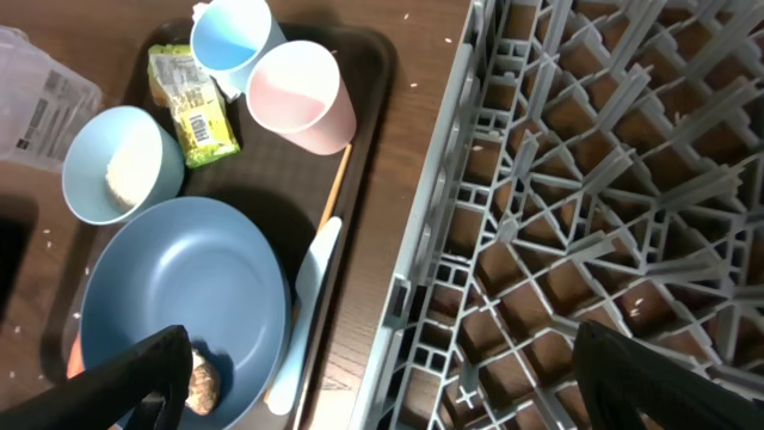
Question: To help a person at the camera spot the pink cup located at (299, 100), should I tell them it's right or left of the light blue cup located at (123, 126)?
Answer: right

Question: Which has fewer pixel columns between it and the image's left edge: the light blue cup located at (123, 126) or the pink cup located at (299, 100)?
Answer: the light blue cup

